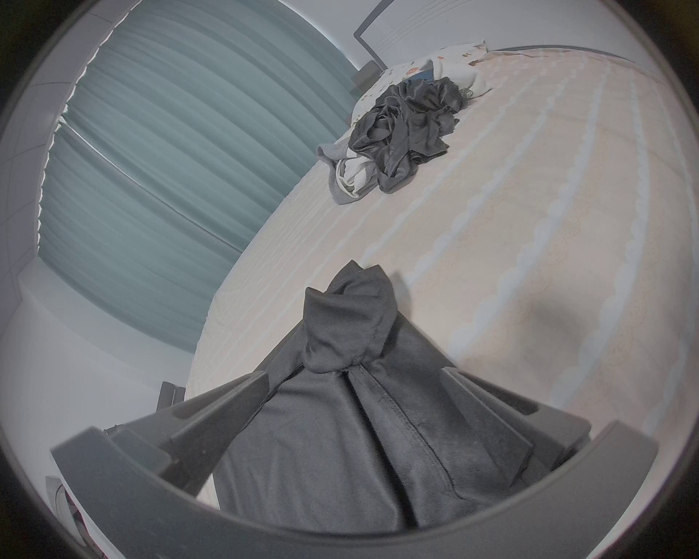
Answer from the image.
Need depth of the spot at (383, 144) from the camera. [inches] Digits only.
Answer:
10.7
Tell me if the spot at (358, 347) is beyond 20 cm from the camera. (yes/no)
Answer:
No
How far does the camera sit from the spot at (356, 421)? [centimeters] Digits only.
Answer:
13.8
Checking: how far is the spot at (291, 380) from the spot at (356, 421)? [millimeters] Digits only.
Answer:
112
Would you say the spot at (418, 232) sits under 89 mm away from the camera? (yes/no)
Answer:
No
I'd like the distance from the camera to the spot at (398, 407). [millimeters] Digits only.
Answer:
126
